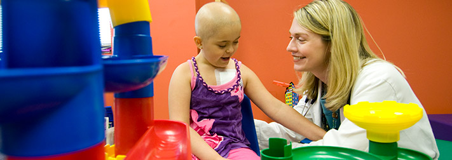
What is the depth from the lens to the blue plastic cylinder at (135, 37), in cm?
50.0
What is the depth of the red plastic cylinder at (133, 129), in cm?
53.0
